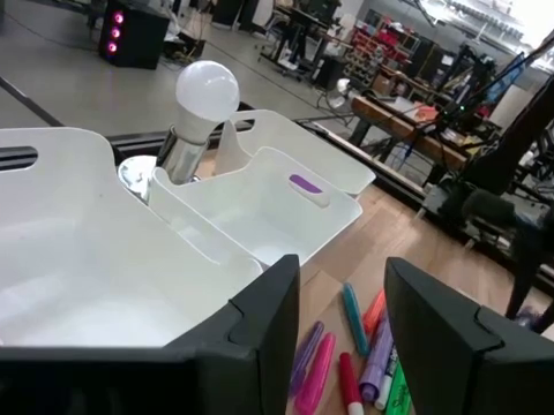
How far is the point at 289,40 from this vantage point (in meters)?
4.081

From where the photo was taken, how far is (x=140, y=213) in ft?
0.984

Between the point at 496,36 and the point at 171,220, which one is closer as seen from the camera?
the point at 171,220

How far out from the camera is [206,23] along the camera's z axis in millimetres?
4509

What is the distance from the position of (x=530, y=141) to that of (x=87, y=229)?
0.636 m

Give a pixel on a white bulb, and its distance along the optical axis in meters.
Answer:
(207, 90), 0.338 meters

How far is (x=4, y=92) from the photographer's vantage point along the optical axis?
214.8cm

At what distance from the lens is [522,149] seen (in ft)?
1.912

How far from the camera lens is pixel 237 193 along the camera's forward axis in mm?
426

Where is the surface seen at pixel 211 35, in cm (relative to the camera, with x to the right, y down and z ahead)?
(-74.3, -200.2, 443.9)

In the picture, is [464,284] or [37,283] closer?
[37,283]

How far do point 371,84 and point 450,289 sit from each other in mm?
3901

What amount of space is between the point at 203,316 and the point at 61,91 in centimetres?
259.2

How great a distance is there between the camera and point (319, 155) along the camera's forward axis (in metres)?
0.562

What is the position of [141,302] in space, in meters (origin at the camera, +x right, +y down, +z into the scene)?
(-0.101, 0.072, 0.291)

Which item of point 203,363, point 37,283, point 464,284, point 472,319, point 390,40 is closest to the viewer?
point 203,363

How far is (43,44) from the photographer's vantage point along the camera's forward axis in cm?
292.6

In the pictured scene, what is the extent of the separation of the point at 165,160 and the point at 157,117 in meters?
2.483
